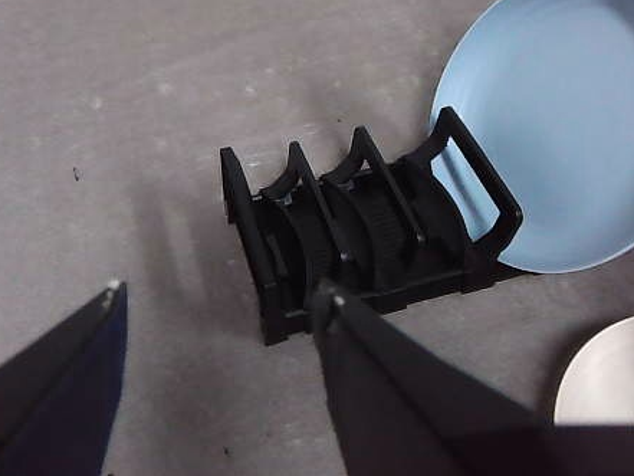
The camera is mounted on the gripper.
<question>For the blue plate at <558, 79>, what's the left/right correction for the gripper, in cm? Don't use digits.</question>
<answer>Twenty-four centimetres right.</answer>
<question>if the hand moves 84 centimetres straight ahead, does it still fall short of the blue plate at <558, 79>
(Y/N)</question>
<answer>N.</answer>
